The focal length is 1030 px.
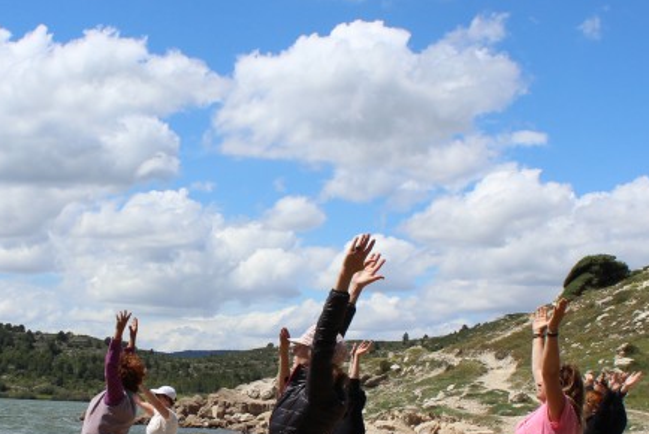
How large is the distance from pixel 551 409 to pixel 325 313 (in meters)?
2.07

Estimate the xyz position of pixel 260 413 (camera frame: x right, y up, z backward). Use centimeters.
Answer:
(-442, -1364, -7068)

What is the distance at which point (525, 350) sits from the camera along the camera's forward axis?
2497 inches

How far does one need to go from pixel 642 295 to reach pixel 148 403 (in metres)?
57.3

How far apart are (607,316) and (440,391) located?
11.0m

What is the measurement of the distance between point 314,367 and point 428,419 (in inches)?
1596

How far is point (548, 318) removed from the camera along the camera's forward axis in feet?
20.7

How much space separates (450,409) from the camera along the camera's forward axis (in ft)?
169

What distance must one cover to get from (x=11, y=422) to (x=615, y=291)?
128 ft

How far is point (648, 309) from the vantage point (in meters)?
60.4

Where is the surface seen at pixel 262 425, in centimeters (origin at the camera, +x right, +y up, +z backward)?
(-380, -1274, -6223)

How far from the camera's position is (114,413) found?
32.5ft

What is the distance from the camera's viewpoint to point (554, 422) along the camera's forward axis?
22.5ft

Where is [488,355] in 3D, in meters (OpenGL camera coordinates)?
(10.20, -8.81, -66.41)

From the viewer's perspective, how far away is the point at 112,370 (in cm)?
947

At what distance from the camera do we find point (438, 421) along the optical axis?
44.0 meters

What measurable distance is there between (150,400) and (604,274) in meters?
70.6

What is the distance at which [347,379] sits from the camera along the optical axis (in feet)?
24.0
